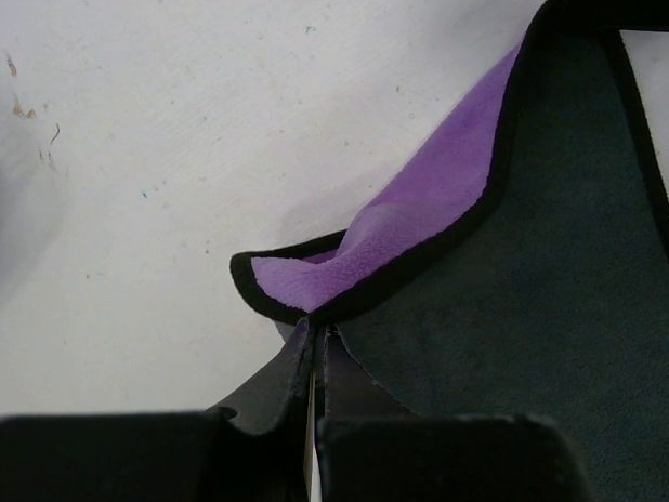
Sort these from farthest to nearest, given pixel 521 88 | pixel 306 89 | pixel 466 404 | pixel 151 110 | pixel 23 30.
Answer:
pixel 23 30
pixel 151 110
pixel 306 89
pixel 466 404
pixel 521 88

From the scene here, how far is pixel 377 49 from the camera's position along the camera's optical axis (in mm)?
255

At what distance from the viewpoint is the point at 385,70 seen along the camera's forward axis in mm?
254

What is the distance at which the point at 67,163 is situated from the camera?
31.6 cm

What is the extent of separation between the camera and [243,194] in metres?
0.280

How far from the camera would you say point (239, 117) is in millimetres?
279

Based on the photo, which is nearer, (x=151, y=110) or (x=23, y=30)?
(x=151, y=110)

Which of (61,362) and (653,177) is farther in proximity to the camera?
(61,362)

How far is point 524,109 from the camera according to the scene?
0.767ft

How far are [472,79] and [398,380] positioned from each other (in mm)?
182

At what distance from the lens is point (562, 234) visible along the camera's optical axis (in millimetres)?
229

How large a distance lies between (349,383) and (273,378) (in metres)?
0.017

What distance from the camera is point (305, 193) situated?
0.269 meters

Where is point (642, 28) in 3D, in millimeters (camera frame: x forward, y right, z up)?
(195, 147, 106)

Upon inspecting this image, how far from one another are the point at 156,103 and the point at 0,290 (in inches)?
7.81

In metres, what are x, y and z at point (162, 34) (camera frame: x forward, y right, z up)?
(0.293, -0.119, 0.150)

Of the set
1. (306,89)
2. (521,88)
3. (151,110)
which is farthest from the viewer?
(151,110)

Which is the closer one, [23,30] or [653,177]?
[653,177]

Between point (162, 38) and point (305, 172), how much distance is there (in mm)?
142

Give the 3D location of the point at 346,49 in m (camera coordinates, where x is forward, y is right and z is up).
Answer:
(0.260, 0.008, 0.125)

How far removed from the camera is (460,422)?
33 mm

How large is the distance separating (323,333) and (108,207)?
0.251 m

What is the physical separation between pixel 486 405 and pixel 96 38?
36.2cm
